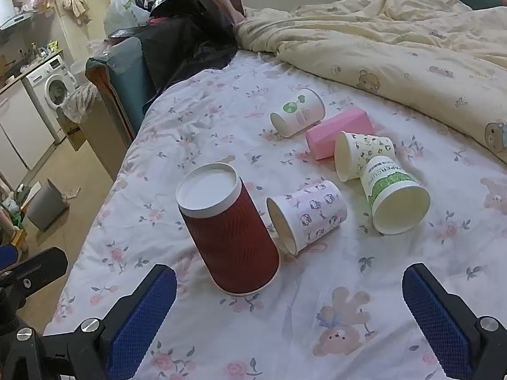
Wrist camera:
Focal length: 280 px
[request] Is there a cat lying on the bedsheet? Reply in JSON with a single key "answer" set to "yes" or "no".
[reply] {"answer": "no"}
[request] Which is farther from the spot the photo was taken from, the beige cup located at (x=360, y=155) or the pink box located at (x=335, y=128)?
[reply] That would be the pink box.
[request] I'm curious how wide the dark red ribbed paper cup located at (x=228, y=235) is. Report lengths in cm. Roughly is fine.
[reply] Approximately 7 centimetres.
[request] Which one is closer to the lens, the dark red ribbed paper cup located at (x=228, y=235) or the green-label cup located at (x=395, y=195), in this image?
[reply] The dark red ribbed paper cup is the nearer one.
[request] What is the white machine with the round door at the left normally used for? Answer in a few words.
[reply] Washing clothes
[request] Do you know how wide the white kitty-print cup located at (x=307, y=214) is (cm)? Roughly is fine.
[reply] It measures about 5 centimetres.
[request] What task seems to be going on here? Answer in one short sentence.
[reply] A gripper seems to be about to pick up or sort the cups lying on the bed.
